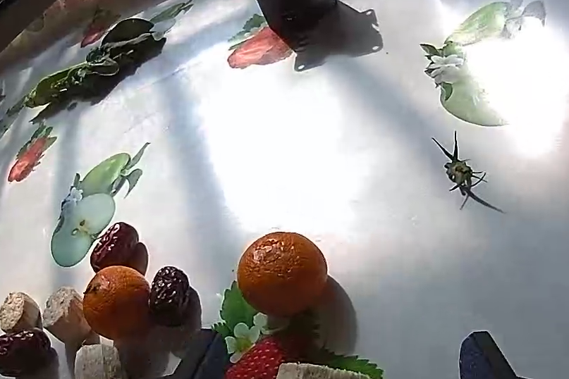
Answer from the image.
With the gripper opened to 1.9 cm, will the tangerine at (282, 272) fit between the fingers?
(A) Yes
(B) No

B

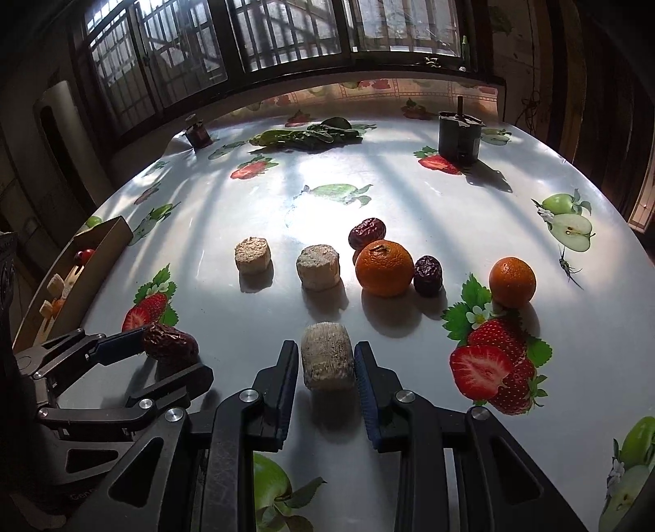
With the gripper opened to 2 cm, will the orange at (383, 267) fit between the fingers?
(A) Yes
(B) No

B

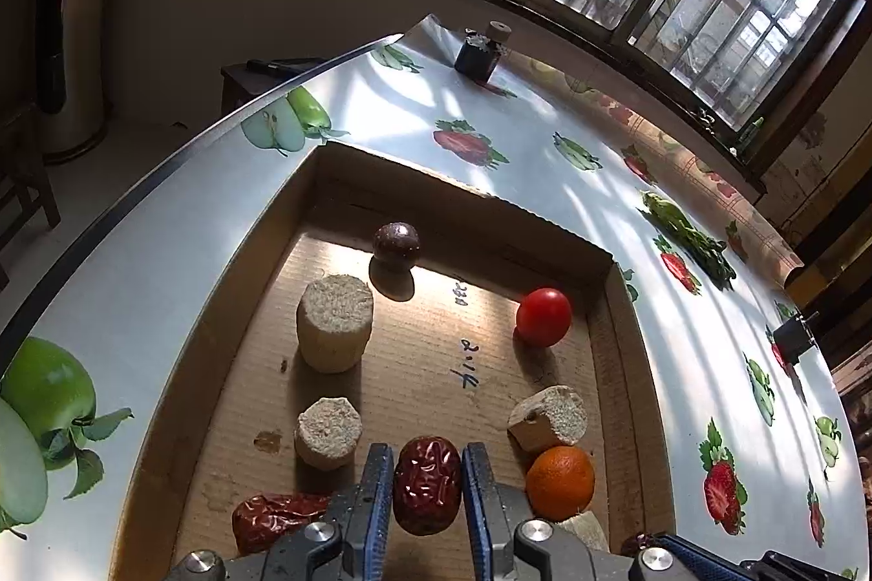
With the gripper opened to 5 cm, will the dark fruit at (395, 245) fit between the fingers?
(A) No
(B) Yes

B

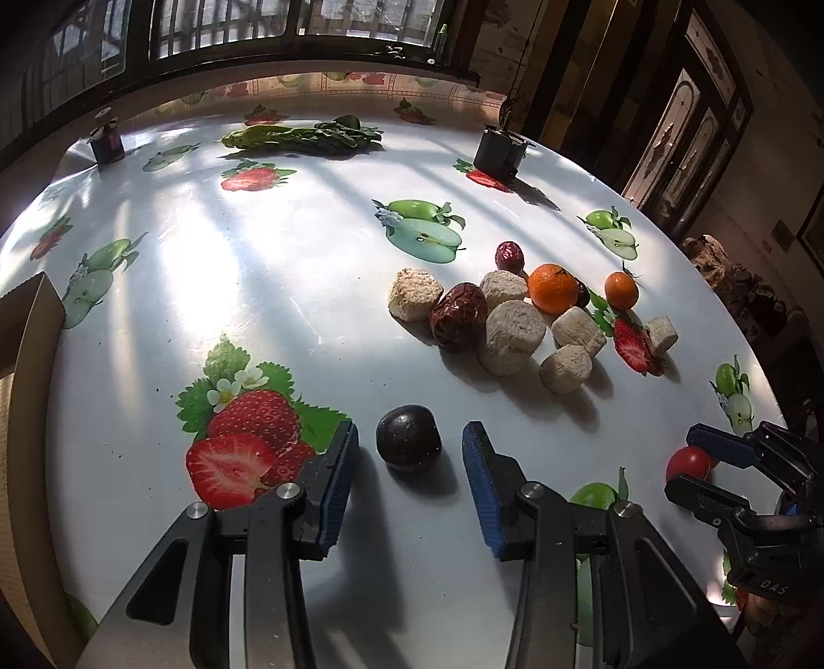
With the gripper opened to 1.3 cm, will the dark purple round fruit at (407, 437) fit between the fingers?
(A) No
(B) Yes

A

